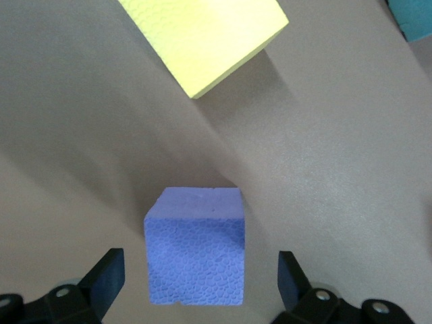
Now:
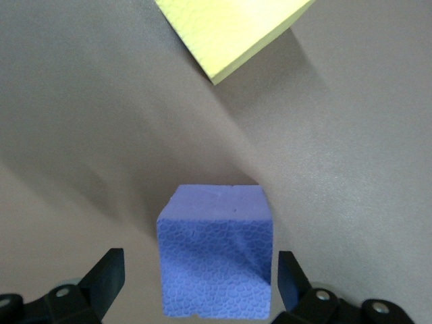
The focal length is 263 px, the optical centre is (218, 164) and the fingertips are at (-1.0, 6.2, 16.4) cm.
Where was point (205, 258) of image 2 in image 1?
[187, 251]
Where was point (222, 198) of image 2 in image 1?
[203, 199]
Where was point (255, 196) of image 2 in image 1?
[232, 198]
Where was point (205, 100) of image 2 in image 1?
[189, 112]
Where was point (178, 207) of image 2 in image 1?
[163, 207]
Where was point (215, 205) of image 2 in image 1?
[196, 205]
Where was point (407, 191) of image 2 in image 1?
[368, 193]
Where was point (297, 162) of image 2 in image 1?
[271, 167]
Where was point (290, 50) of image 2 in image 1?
[264, 69]
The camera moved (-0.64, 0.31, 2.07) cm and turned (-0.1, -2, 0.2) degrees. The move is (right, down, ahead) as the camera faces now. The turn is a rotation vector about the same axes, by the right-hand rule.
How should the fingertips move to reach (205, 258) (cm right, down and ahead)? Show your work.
Match in image 1: (187, 251)
Lens distortion: small
Corrected for the turn = (187, 251) rotated by (0.1, 2, -0.2) degrees = (197, 250)
Parallax in x = 197 - 205 = -8 px, too small to triangulate
Estimated depth ≈ 13.3 cm
Right of the camera = (x - centre x) * depth / focal length = (205 - 218) * 13.3 / 263 = -0.7 cm
Down from the camera = (y - centre y) * depth / focal length = (258 - 164) * 13.3 / 263 = 4.8 cm
Offset = (right, down, depth) - fingertips = (-0.7, 4.8, 13.3) - (-1.0, 6.2, 16.4) = (0.3, -1.4, -3.1) cm
Is that point where the fingertips would close? maybe
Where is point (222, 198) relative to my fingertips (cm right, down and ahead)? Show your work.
Match in image 1: (203, 199)
Lens distortion: small
Corrected for the turn = (203, 199) rotated by (0.1, 2, -0.2) degrees = (212, 199)
Parallax in x = 212 - 222 = -10 px
Pixels from centre = 212 - 218 = -6 px
Depth = (focal length * move right - pixels from centre * move ahead) / parallax = (263 * (-0.64) - (-6) * 2.07) / (-10) = (-168.32 - (-12.42)) / (-10) = -155.9 / (-10) = 15.6 cm
Right of the camera = (x - centre x) * depth / focal length = (222 - 218) * 15.6 / 263 = 0.2 cm
Down from the camera = (y - centre y) * depth / focal length = (198 - 164) * 15.6 / 263 = 2.0 cm
Offset = (right, down, depth) - fingertips = (0.2, 2.0, 15.6) - (-1.0, 6.2, 16.4) = (1.2, -4.2, -0.8) cm
Is that point where the fingertips would close? no
